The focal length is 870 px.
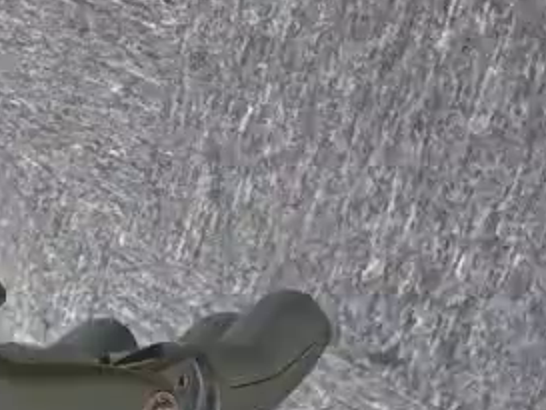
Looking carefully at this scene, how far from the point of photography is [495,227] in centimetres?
59.6

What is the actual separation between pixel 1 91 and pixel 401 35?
16.03 inches

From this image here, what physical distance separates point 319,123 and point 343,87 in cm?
3.2

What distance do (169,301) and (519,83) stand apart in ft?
1.073

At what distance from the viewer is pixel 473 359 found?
24.13 inches

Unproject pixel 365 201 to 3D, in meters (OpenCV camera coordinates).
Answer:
(0.062, -0.004, 0.638)

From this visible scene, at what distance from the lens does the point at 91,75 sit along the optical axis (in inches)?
29.80

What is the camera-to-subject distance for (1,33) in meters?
0.811

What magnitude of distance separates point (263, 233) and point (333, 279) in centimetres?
6.4

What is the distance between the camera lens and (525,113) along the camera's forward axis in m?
0.578

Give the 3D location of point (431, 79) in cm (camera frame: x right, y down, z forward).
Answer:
(10.3, -8.6, 60.6)

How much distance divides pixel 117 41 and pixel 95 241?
0.181 meters

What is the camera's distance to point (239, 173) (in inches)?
27.14

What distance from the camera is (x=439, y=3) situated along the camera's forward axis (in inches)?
23.48

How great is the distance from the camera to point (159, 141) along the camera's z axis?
0.726 metres

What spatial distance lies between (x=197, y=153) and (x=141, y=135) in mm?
61

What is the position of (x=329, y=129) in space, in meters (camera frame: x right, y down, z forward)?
(0.038, -0.056, 0.646)

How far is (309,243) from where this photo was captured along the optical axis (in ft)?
2.183
